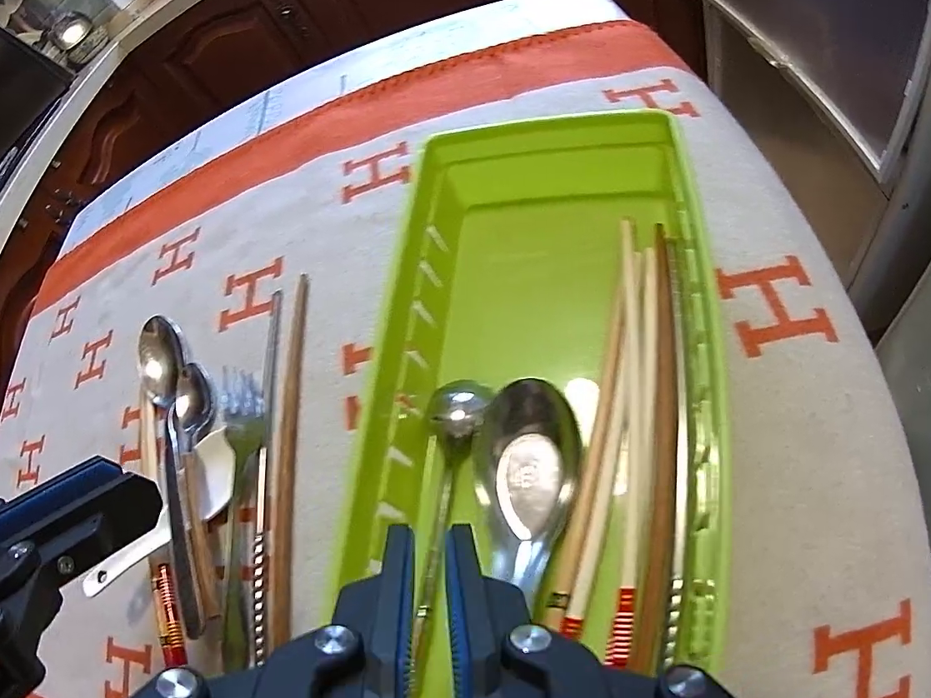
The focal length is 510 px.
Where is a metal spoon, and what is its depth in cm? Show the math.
Pixel: (529, 447)
Endpoints: (476, 484), (572, 499)
Size in pixels = √((572 − 476)² + (499 − 484)²) = 97 px
Physical size ≈ 3.5 cm
Distance from the camera = focal length × physical size / size in pixels = 510 × 3.5 / 97 = 18.4 cm
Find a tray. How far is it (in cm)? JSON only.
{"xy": [501, 289], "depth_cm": 22.5}
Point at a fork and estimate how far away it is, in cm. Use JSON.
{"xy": [242, 398], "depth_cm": 25.3}
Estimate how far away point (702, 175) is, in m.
0.209
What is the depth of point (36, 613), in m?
0.088
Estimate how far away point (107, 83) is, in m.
0.659
